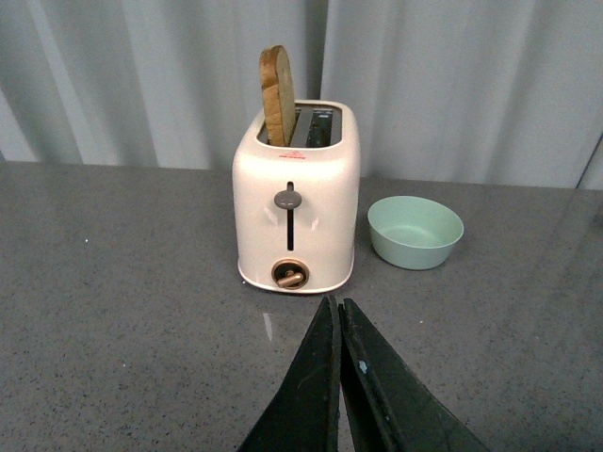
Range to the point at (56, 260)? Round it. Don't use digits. forty-eight centimetres
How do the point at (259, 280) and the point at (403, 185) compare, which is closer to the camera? the point at (259, 280)
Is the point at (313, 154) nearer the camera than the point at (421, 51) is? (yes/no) yes
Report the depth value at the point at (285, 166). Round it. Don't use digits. thirty-four centimetres
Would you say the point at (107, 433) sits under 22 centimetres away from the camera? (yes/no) no
